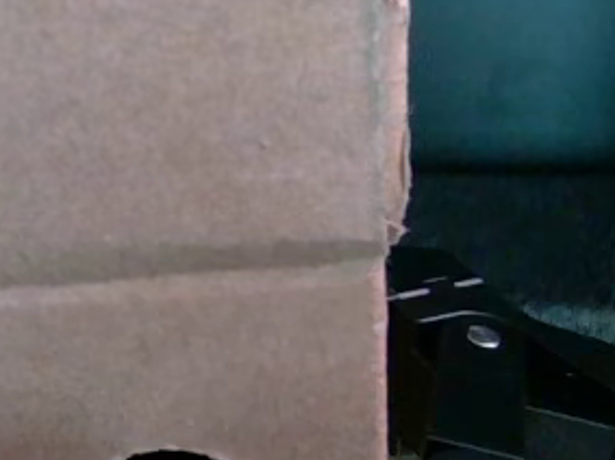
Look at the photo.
<question>Along the viewing direction, how far away is pixel (609, 116)?</question>
<answer>Approx. 385 mm</answer>
<question>Tell me the distance from the camera to pixel (479, 94).</question>
<answer>Approx. 376 mm</answer>
<question>Estimate the real-world distance between pixel (94, 437) and pixel (479, 94).</question>
<answer>Approx. 298 mm</answer>
<question>What's the depth to pixel (353, 374)?</question>
<answer>Approx. 102 mm</answer>
<question>Pixel (164, 224) — depth?</question>
<answer>Approx. 92 mm</answer>
<question>how far away is pixel (11, 179) from pixel (290, 187)</question>
<answer>Approx. 27 mm</answer>
<question>What is the distance between pixel (353, 374) and pixel (164, 224), measured point to point?</question>
<answer>Approx. 26 mm</answer>
<question>From this vantage point, how far off is pixel (290, 187)?</question>
<answer>Approx. 92 mm</answer>
